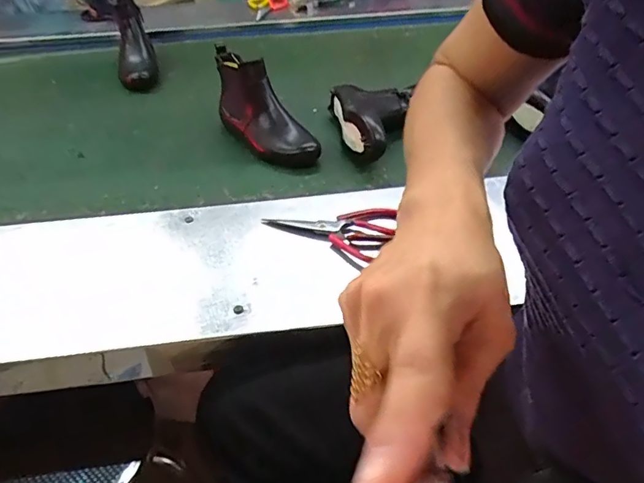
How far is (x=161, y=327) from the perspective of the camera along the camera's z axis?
70.5 cm

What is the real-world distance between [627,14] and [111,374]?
52.8 centimetres

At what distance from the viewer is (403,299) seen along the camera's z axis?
0.620ft

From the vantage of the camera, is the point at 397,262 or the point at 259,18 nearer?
the point at 397,262

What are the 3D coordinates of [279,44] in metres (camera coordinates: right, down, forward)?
(-0.104, -0.479, 1.166)

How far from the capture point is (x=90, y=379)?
519 millimetres

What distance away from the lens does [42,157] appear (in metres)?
1.119

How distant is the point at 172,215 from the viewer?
66.4 cm

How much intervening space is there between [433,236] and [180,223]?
1.613 ft

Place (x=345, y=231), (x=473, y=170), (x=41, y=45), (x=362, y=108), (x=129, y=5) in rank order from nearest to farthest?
(x=473, y=170) < (x=345, y=231) < (x=362, y=108) < (x=129, y=5) < (x=41, y=45)

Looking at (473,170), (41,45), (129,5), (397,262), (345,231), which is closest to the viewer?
(397,262)

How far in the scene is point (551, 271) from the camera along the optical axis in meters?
0.223

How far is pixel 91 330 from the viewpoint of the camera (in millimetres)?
675

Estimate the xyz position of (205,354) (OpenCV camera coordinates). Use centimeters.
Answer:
(-12.3, 11.9, 50.7)

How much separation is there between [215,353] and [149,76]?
2.442ft

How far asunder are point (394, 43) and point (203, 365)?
41.72 inches

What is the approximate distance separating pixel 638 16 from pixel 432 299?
0.145m

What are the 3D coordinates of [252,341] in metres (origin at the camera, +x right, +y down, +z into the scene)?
(-0.075, 0.108, 0.515)

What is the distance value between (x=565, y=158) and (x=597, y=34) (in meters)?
0.054

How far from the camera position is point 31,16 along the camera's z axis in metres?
1.260

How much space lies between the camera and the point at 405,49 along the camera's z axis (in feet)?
4.238

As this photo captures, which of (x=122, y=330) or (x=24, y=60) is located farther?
(x=24, y=60)

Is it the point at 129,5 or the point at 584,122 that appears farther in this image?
the point at 129,5
